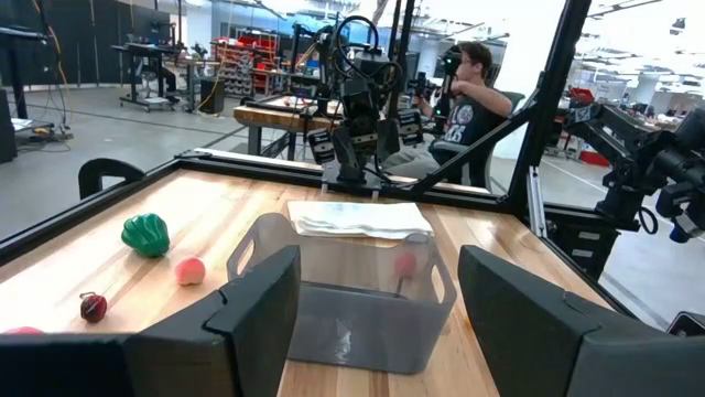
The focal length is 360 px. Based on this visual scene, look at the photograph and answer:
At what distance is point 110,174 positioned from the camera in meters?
0.60

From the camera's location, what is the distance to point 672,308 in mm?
2343

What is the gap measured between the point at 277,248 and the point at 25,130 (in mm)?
4308

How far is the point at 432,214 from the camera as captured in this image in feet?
2.37

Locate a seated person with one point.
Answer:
(474, 99)

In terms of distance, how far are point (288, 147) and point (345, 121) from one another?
5.485ft

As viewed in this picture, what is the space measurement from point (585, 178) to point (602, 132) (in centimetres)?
411.7

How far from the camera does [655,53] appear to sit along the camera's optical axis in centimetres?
385.3

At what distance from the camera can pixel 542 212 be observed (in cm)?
71.6

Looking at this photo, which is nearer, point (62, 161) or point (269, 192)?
point (269, 192)

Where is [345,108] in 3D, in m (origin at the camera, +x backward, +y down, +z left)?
(-0.566, -0.148, 0.015)

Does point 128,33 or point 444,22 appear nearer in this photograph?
point 444,22

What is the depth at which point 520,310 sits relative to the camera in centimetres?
7.5

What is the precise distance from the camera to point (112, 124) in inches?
172.25

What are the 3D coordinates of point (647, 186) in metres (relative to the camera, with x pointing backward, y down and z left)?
(-0.780, -0.033, -0.646)

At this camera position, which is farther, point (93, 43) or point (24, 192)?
point (93, 43)

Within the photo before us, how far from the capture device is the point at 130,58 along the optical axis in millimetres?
4851

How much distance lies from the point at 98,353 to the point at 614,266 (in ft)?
11.56
